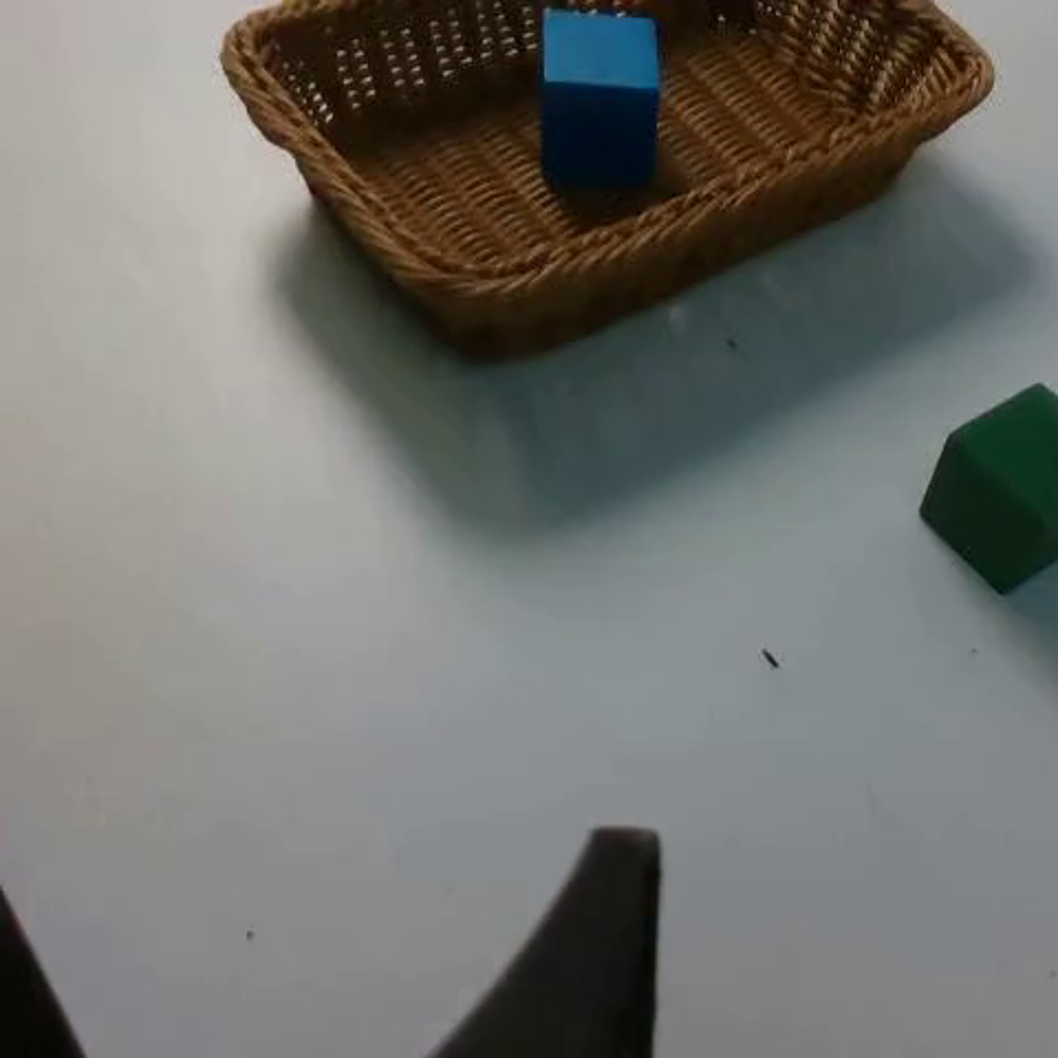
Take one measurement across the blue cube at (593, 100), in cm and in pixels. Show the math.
True span ≈ 5.0 cm
Edges: (541, 100), (660, 100)
Span in the image = 660 - 541 = 119 px
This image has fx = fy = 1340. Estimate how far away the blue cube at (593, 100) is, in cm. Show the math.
Distance from the camera = focal length × true span / span in the image = 1340 × 5.0 / 119 = 56.3 cm
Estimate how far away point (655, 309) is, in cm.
58.7
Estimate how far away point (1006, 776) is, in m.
0.474
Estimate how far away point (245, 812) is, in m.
0.435
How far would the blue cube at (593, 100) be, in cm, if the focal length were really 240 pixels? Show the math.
Distance from the camera = focal length × true span / span in the image = 240 × 5.0 / 119 = 10.1 cm
